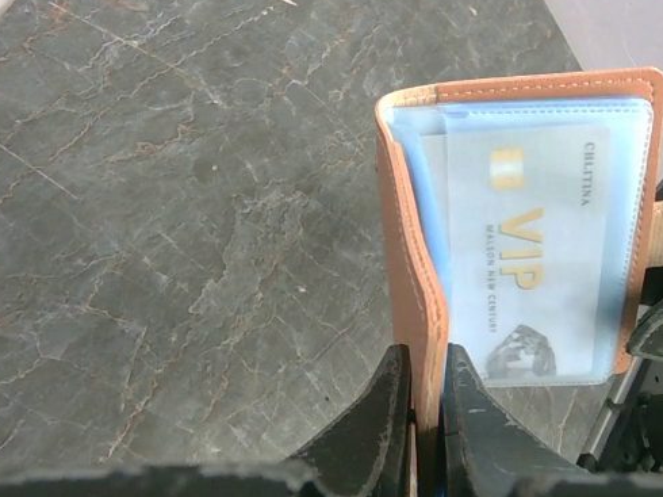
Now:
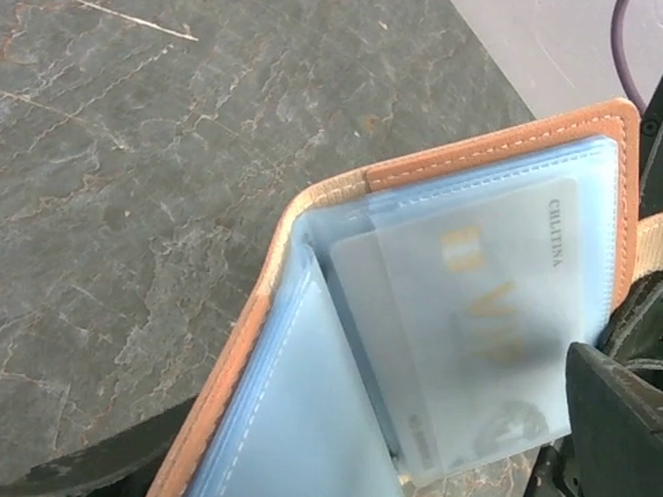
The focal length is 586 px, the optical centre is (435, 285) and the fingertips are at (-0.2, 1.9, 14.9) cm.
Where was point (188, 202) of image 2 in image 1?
[272, 164]
